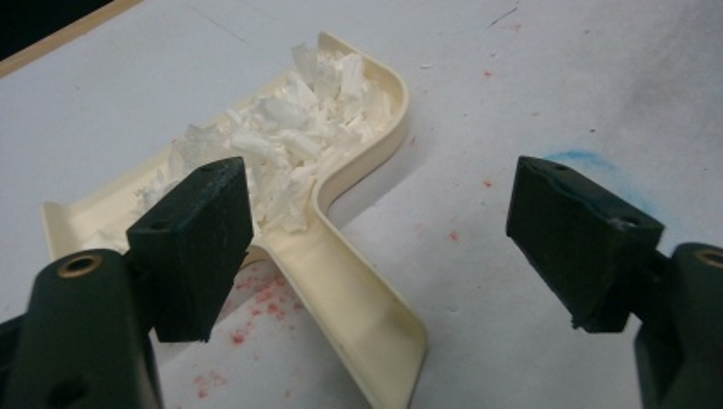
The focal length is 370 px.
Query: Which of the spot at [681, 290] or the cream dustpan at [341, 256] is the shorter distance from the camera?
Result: spot at [681, 290]
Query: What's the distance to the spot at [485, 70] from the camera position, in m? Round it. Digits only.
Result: 0.20
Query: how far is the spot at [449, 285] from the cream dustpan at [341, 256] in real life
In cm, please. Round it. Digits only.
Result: 4
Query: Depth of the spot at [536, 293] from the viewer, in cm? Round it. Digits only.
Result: 13
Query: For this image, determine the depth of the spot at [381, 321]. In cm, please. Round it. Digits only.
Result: 13
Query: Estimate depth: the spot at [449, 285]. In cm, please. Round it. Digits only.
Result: 14
